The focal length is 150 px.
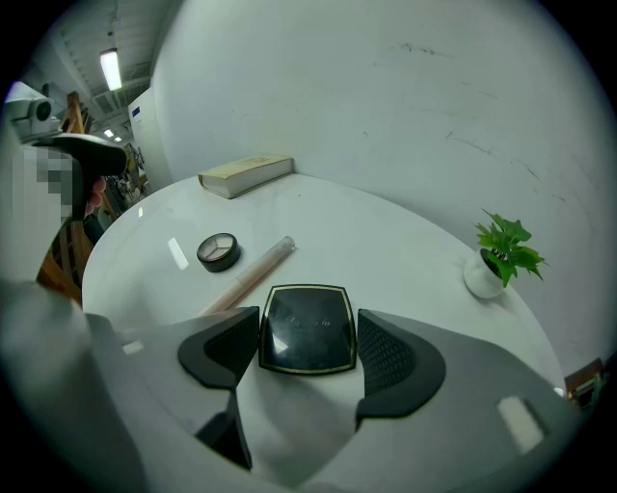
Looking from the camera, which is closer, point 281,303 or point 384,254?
point 281,303

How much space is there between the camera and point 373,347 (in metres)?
0.062

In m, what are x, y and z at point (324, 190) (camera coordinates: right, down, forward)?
(0.035, -0.116, 0.315)

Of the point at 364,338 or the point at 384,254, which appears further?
the point at 384,254

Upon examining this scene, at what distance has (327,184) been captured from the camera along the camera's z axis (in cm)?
34.4

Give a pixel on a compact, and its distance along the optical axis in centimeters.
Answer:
(309, 325), 9.6 centimeters

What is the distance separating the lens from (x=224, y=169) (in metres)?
0.304

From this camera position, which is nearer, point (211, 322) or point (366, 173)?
point (211, 322)

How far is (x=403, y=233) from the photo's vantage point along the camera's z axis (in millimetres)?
207

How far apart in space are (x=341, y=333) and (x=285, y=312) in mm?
45

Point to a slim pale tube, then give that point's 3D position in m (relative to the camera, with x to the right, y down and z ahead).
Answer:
(255, 272), at (-0.054, 0.031, 0.142)

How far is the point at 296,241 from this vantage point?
0.190 metres

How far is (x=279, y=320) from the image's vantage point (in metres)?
0.099

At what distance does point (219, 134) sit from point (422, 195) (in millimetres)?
813

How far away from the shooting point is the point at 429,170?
0.215 metres

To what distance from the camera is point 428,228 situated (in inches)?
8.61

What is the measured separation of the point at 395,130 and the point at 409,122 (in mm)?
30

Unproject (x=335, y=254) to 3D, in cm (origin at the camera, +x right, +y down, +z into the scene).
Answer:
(3.1, 1.5, 17.3)

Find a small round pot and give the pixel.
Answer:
(481, 277)

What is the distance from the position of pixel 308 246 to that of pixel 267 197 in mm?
164
